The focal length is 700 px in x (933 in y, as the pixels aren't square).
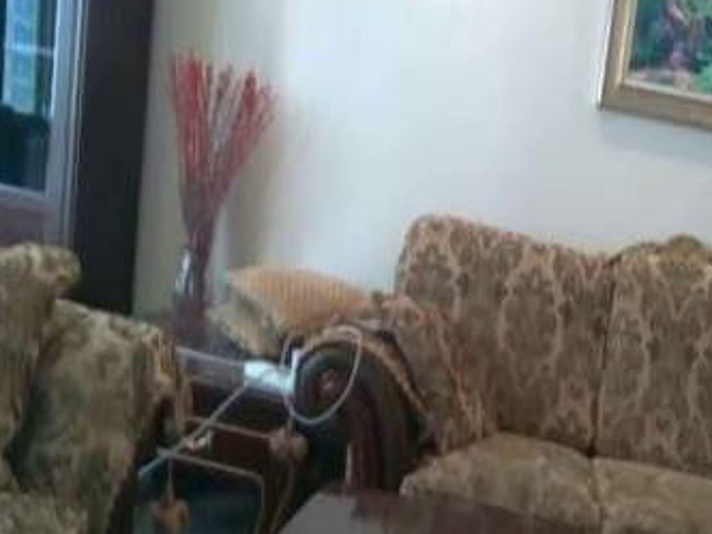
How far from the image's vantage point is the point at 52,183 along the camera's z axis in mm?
2682

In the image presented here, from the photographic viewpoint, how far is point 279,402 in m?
2.03

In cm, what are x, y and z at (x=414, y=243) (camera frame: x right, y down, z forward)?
(21.5, -6.1, 245.0)

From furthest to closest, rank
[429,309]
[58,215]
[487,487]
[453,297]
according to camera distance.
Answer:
1. [58,215]
2. [453,297]
3. [429,309]
4. [487,487]

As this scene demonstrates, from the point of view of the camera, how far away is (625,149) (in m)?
2.55

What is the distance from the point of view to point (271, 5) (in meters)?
2.90

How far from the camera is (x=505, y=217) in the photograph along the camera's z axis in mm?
2669

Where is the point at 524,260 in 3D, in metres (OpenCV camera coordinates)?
(0.589, -0.019, 2.370)

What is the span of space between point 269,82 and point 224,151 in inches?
11.20

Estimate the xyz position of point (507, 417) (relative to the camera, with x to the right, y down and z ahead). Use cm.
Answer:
(51.3, 37.9, 228.3)

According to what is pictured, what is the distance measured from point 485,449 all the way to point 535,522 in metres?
0.57

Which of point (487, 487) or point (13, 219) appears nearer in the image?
point (487, 487)

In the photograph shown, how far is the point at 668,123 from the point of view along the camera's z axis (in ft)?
8.25

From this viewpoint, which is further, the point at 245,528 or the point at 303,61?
the point at 303,61

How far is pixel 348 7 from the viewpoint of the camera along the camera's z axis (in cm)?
282.3

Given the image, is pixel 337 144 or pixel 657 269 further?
pixel 337 144

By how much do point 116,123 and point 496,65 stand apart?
4.748 ft

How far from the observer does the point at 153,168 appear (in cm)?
304.0

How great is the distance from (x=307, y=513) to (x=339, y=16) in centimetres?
189.4

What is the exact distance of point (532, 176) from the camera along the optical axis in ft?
8.67

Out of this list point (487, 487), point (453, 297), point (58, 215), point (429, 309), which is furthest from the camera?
point (58, 215)

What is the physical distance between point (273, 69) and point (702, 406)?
1889mm

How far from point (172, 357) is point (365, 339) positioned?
20.71 inches
